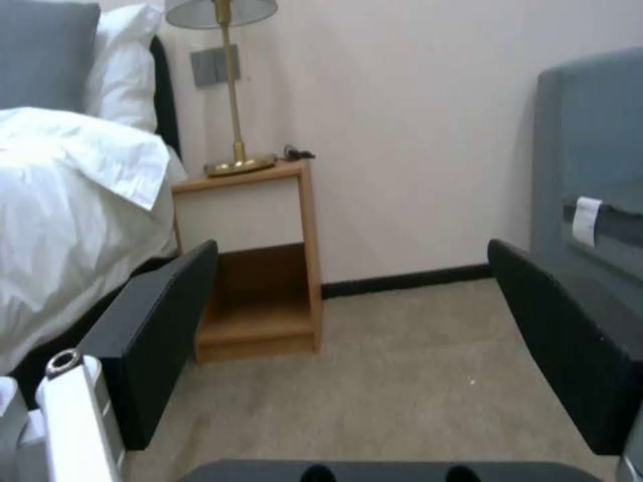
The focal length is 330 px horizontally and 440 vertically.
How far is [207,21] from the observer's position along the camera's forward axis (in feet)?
3.228

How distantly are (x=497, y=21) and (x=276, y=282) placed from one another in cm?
105.9

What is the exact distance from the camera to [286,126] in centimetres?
121.8

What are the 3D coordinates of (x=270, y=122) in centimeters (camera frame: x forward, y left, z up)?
(121.6, 19.7, 33.9)

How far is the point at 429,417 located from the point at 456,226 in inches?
26.63

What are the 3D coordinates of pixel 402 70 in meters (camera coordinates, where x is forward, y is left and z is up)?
(1.166, -0.282, 0.466)

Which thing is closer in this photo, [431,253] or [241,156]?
[241,156]

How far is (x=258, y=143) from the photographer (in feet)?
4.040

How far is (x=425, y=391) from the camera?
834 mm

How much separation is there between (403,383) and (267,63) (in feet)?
3.031

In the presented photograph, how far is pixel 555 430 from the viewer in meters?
0.683

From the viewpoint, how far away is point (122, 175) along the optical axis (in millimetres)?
684

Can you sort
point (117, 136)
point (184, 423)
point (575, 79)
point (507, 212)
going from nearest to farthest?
point (117, 136) → point (184, 423) → point (575, 79) → point (507, 212)

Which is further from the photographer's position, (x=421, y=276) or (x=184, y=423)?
(x=421, y=276)

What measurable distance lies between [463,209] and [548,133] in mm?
324

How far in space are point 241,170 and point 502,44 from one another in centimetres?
95.6

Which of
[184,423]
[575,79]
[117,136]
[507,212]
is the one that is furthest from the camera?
[507,212]

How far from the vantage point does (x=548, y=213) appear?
1.110 m

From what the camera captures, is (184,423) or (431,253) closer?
(184,423)

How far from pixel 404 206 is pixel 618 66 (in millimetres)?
710

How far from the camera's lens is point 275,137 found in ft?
4.020

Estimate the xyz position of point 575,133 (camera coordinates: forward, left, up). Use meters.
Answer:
(1.027, -0.798, 0.264)

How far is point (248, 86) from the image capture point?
119.3 centimetres
